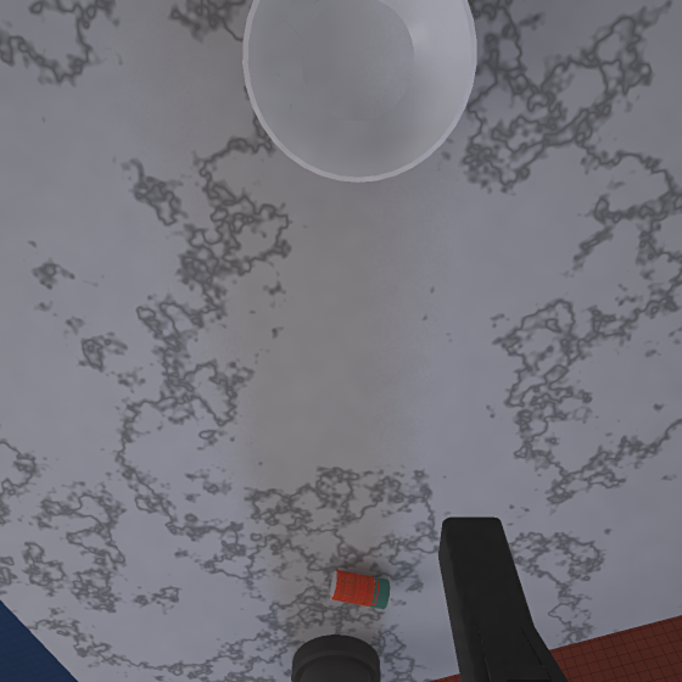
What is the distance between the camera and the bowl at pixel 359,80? 0.37 meters
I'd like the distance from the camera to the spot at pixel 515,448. 0.50 meters
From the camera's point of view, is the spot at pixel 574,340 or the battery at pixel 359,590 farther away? the battery at pixel 359,590
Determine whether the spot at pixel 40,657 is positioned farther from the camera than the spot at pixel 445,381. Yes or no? yes
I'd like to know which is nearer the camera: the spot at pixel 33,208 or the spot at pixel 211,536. the spot at pixel 33,208
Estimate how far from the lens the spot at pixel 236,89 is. 0.38 meters
